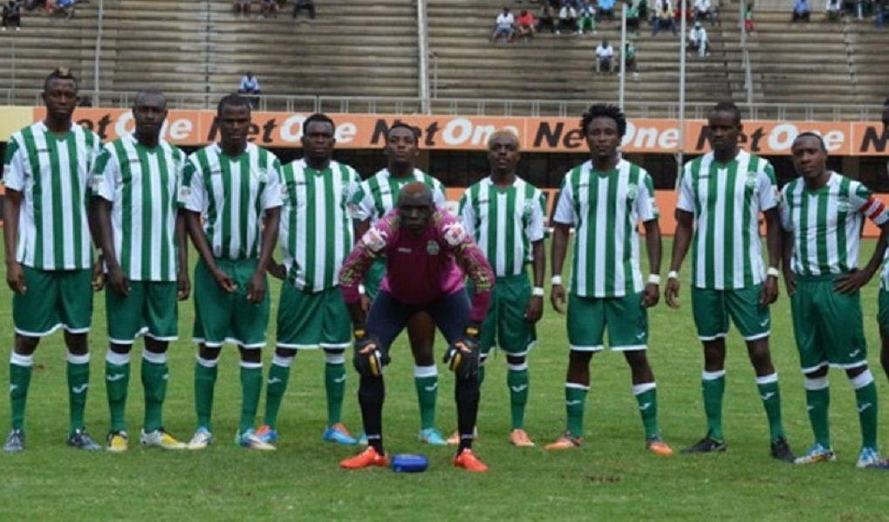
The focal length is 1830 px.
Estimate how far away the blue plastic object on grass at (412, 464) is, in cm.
1216.4
